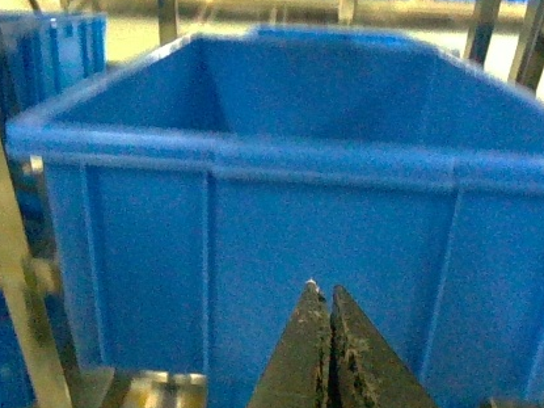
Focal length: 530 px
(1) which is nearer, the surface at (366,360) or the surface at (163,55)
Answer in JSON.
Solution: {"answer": "surface at (366,360)"}
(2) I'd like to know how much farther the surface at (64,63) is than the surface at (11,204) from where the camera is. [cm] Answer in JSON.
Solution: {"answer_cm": 45.3}
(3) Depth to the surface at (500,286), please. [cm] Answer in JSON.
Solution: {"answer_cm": 30.3}
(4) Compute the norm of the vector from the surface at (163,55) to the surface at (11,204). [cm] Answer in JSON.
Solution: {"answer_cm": 21.4}
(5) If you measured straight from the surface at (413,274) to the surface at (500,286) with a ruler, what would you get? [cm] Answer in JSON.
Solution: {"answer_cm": 5.1}
